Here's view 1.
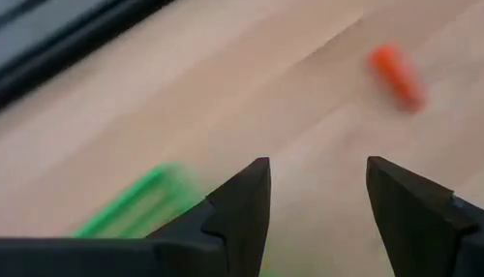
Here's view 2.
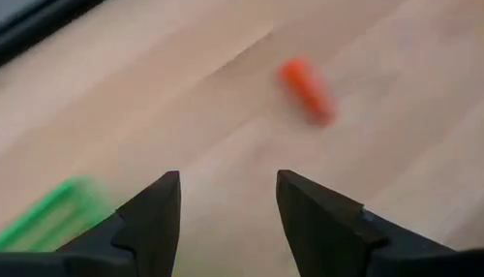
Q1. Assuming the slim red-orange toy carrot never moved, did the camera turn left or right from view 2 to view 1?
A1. left

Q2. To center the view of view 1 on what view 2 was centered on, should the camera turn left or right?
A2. right

